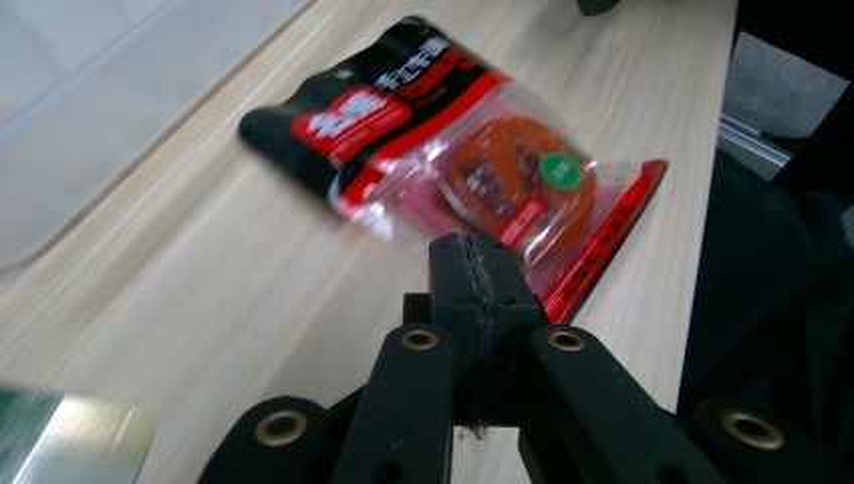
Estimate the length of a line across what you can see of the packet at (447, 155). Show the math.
Actual size ~ 15.0 cm
Endpoints: (312, 76), (612, 253)
Size in pixels = sqrt((612 - 312)**2 + (253 - 76)**2) = 348 px
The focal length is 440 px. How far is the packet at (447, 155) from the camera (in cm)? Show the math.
Distance = focal length * actual size / size in pixels = 440 * 15.0 / 348 = 19.0 cm
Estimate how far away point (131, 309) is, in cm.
14.3
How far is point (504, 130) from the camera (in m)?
0.178
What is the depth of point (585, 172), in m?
0.173
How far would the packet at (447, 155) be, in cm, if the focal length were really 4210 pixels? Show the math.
Distance = focal length * actual size / size in pixels = 4210 * 15.0 / 348 = 181.5 cm
